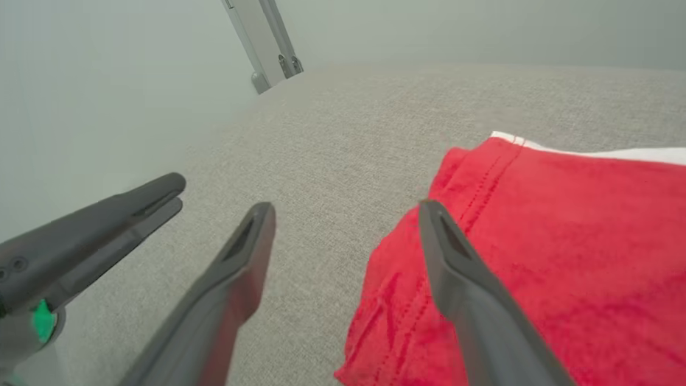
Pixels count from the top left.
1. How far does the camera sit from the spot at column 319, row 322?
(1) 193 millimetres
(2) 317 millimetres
(1) 193 millimetres
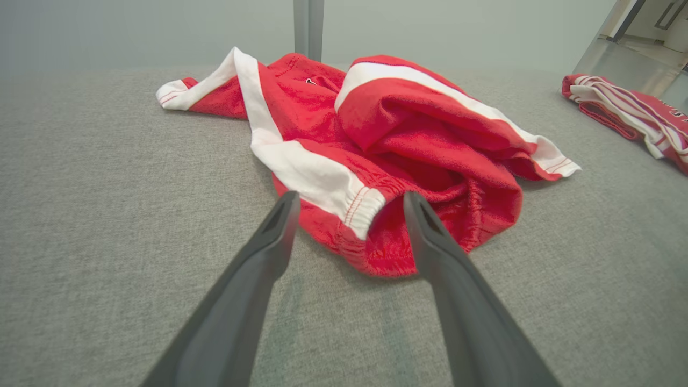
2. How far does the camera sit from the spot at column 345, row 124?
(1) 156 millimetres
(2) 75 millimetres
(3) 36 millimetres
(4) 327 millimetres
(1) 156 millimetres
